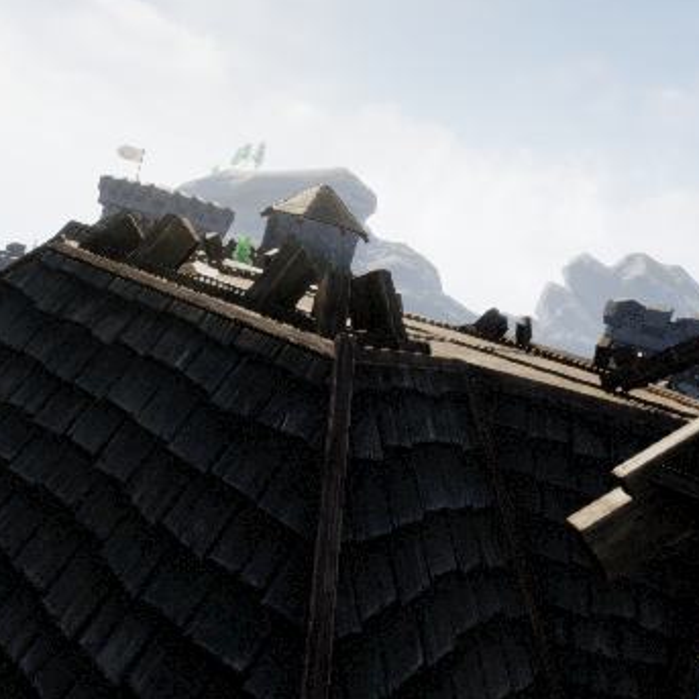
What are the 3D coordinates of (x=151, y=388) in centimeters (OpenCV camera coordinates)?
(-115, 22, 366)

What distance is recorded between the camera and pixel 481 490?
4.24 m

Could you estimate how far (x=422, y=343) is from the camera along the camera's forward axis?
4.54 metres

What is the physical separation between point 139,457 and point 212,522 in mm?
628

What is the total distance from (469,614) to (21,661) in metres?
2.20

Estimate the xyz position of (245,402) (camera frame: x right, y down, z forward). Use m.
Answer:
(-0.55, 0.27, 3.37)

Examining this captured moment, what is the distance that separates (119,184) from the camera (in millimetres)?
66888

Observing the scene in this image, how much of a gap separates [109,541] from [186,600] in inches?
21.7

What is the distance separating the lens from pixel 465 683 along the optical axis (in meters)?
3.46

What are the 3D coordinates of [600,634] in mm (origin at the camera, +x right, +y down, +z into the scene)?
(1441, 1677, 4441)

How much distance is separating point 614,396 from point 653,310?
4698 cm

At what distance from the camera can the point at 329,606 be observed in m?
2.67

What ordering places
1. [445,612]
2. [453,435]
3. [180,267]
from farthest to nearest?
[180,267] > [453,435] > [445,612]

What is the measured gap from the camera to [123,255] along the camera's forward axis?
4744 millimetres

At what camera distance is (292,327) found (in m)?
3.57

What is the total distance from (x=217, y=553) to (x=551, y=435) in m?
2.62

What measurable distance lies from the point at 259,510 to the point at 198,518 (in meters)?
0.30

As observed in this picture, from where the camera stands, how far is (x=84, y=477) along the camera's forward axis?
341 cm

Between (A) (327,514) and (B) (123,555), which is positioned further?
(B) (123,555)

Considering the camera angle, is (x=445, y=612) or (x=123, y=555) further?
(x=445, y=612)

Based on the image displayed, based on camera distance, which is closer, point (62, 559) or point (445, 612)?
point (62, 559)

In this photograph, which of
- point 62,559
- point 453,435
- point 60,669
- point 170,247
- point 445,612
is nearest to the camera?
point 60,669

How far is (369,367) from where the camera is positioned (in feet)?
11.6
